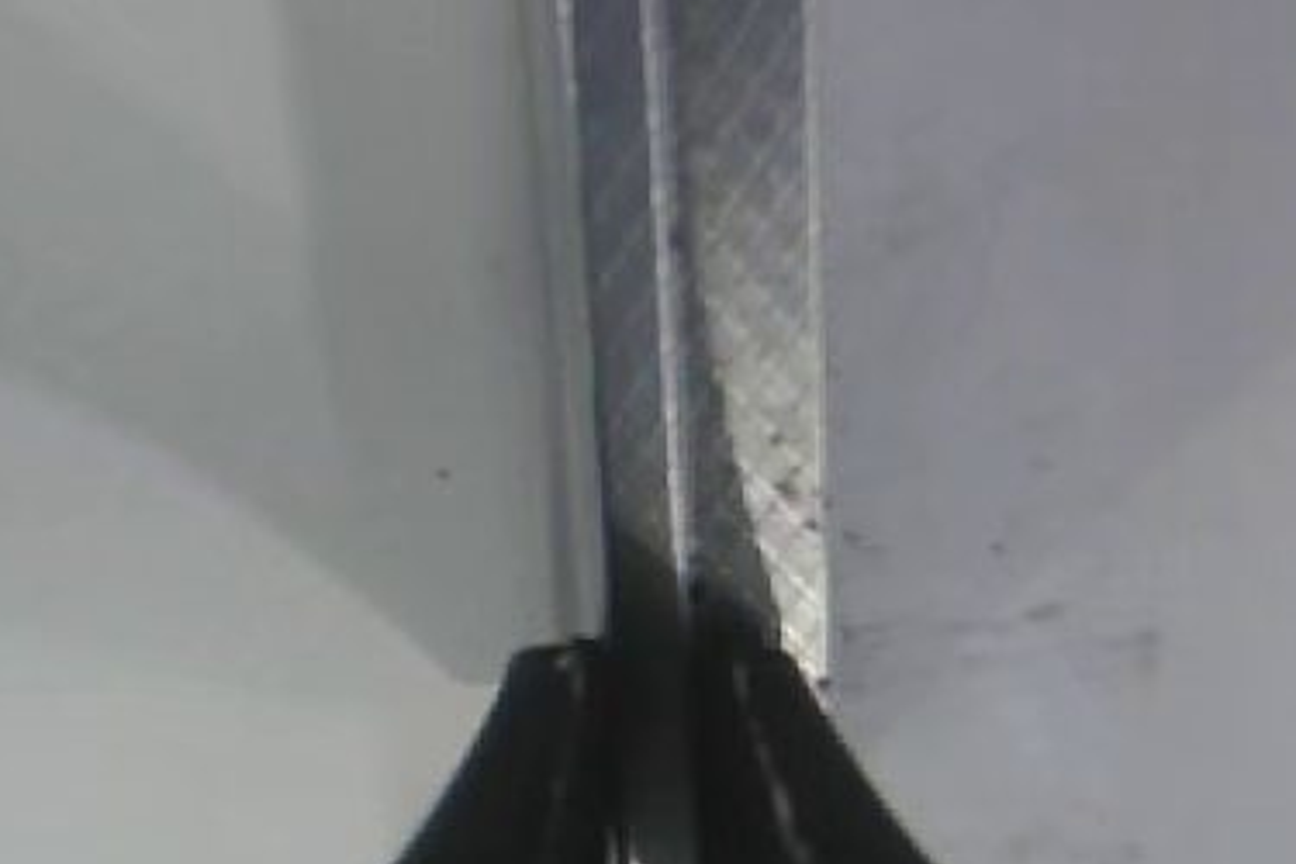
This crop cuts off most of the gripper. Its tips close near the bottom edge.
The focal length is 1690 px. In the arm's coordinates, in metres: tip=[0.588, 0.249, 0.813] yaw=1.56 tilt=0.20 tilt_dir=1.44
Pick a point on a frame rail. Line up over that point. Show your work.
Frame rail: at (689, 247)
Spot straight below the gripper: (639, 762)
Error right in the picture ~ 0.003 m
Error up in the picture ~ 0.042 m
Picture right, in the arm's axes = (cos(yaw), sin(yaw)) = (cos(1.56), sin(1.56)) = (0.011, 1.000)
Picture up, in the arm's axes = (-sin(yaw), cos(yaw)) = (-1.000, 0.011)
Move = error right * picture right + error up * picture up = 0.003 * (0.011, 1.000) + 0.042 * (-1.000, 0.011) = (-0.042, 0.003) m
Target = tip + move = (0.588, 0.249) + (-0.042, 0.003) = (0.546, 0.252) m
Length of the move = sqrt((-0.042)**2 + 0.003**2) = 0.042 m
Lined up before the move (within 0.02 m)? 0.042 >= 0.02, so no
